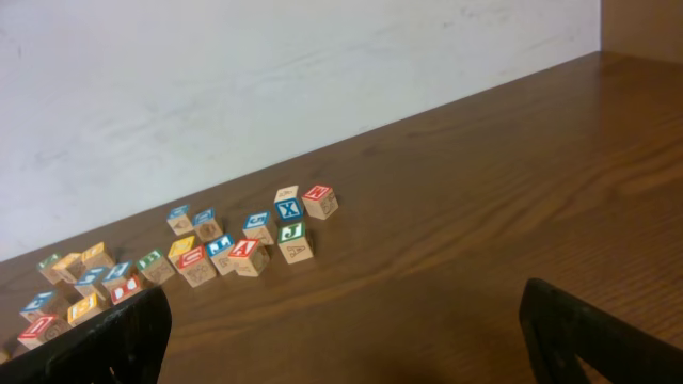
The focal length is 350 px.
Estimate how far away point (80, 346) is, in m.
0.064
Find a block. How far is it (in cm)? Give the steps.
Location: (250, 257)
Opposite edges: (240, 241), (258, 274)
Apparent size = sqrt((258 - 240)^2 + (274 - 241)^2) = 38 px
True size: about 4.1 cm
Depth = focal length * true size / apparent size = 350 * 4.1 / 38 = 37.8 cm
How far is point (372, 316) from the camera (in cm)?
29.3
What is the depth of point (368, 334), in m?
0.280
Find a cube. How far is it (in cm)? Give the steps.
Location: (318, 198)
Opposite edges: (311, 188), (329, 214)
Apparent size = sqrt((329 - 311)^2 + (214 - 188)^2) = 32 px
True size: about 4.0 cm
Depth = focal length * true size / apparent size = 350 * 4.0 / 32 = 43.8 cm
